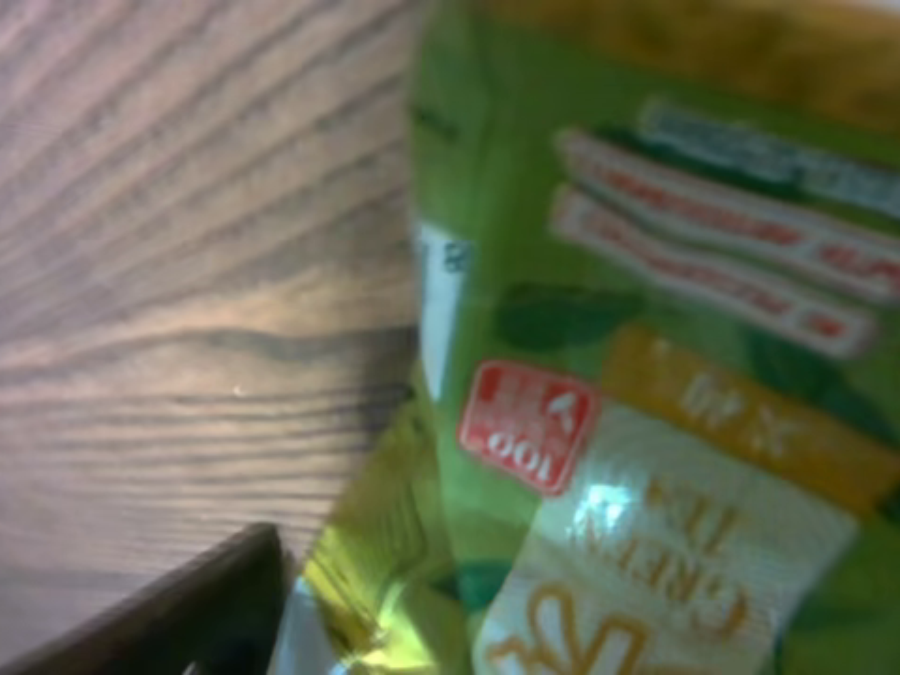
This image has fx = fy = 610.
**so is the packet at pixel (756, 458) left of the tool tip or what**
no

